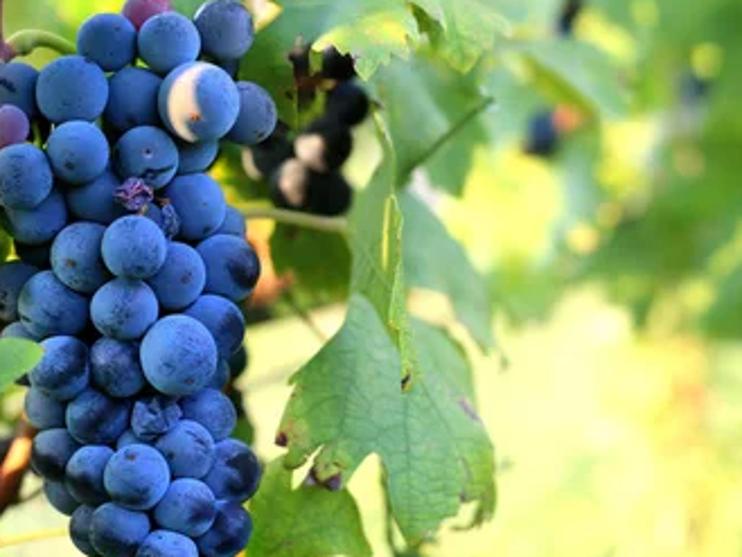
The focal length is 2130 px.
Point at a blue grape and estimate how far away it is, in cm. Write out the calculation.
Pixel: (179, 355)
Endpoints: (174, 393), (195, 303)
Size in the image = sqrt((195 - 174)**2 + (393 - 303)**2) = 92 px
Physical size ~ 1.7 cm
Distance from the camera = focal length * physical size / size in the image = 2130 * 1.7 / 92 = 39.4 cm
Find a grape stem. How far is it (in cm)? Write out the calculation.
Pixel: (296, 219)
Endpoints: (237, 208), (348, 226)
Size in the image = sqrt((348 - 237)**2 + (226 - 208)**2) = 112 px
Physical size ~ 2.5 cm
Distance from the camera = focal length * physical size / size in the image = 2130 * 2.5 / 112 = 47.5 cm
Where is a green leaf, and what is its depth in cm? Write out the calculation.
Pixel: (393, 420)
Endpoints: (321, 350), (490, 510)
Size in the image = sqrt((490 - 321)**2 + (510 - 350)**2) = 233 px
Physical size ~ 4.8 cm
Distance from the camera = focal length * physical size / size in the image = 2130 * 4.8 / 233 = 43.9 cm
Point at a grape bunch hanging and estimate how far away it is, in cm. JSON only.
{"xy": [129, 289], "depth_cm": 39.8}
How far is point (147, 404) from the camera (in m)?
0.40
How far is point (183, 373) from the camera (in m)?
0.40
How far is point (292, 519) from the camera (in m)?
0.44
